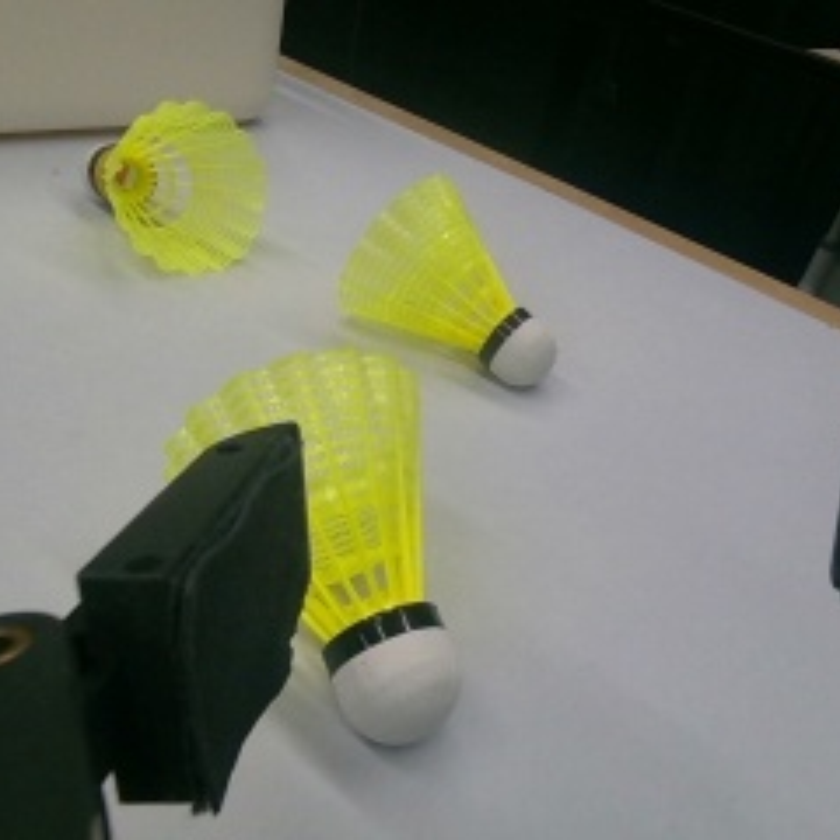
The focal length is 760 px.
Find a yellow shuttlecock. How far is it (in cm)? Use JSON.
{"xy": [180, 173], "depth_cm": 29.5}
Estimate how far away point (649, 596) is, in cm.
22.1
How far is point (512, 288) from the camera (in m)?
0.369
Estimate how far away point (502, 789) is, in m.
0.162
